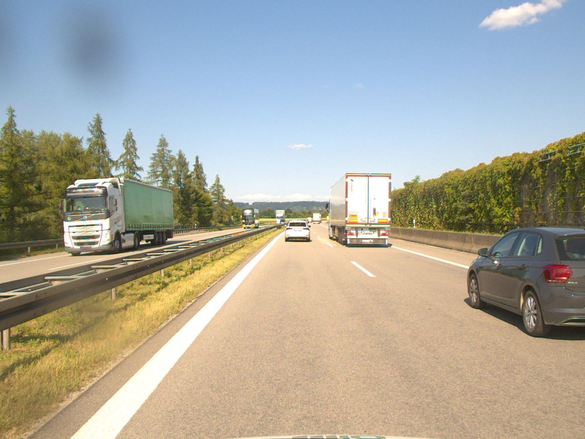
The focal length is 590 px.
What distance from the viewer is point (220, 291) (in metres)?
12.3

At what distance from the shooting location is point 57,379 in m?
5.60

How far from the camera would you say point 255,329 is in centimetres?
820

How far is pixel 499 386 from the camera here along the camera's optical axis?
550 cm

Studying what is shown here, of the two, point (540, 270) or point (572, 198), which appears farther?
point (572, 198)

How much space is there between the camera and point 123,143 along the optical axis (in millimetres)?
70588

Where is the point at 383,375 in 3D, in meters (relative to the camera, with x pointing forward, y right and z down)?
(5.84, 0.90, 1.47)

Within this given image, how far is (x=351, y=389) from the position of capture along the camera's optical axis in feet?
17.5

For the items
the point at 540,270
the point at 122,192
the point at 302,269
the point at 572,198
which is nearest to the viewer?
the point at 540,270

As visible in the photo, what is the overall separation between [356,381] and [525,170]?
23.4 m

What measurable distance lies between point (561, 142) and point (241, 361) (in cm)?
2038

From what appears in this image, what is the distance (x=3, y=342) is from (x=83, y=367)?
48.5 inches

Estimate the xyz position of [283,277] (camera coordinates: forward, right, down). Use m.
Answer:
(15.65, -0.24, 1.47)

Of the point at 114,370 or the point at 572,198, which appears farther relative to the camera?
the point at 572,198

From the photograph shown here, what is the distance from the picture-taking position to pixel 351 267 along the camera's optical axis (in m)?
19.1

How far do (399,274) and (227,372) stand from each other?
1118cm

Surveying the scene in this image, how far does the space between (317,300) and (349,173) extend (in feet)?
71.3

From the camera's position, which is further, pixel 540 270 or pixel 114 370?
pixel 540 270

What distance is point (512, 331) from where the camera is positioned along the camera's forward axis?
805 cm

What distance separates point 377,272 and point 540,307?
31.4 feet

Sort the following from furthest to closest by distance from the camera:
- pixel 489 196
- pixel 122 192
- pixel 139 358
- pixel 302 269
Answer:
1. pixel 122 192
2. pixel 489 196
3. pixel 302 269
4. pixel 139 358

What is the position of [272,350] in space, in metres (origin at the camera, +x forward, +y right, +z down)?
(6.91, -0.23, 1.46)

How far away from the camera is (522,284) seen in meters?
8.30
